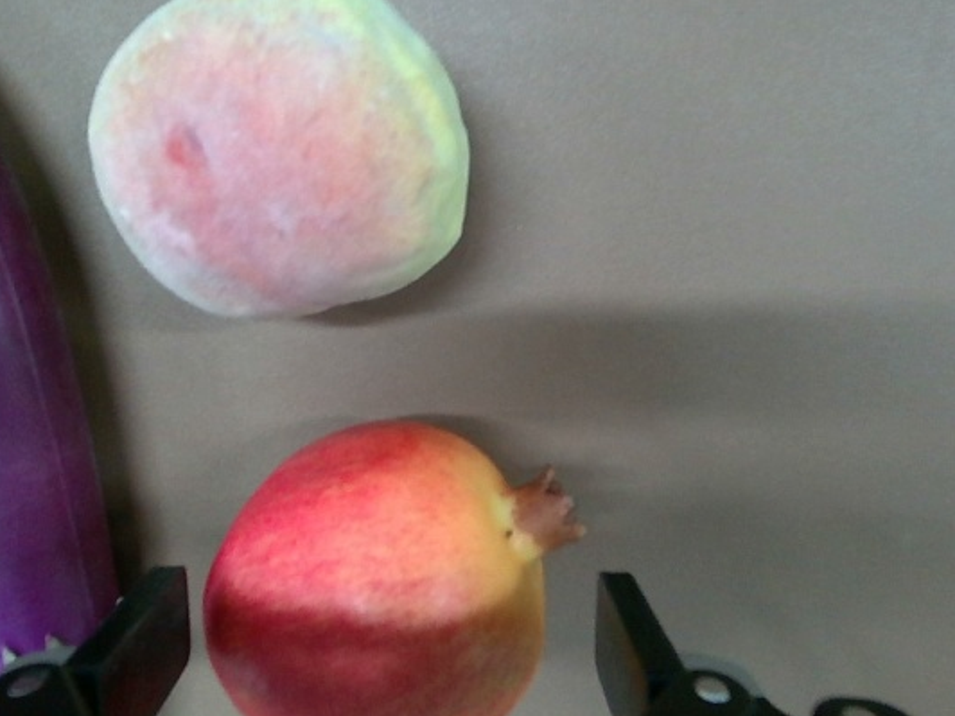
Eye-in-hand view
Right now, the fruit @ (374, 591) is 32 mm from the gripper tips.
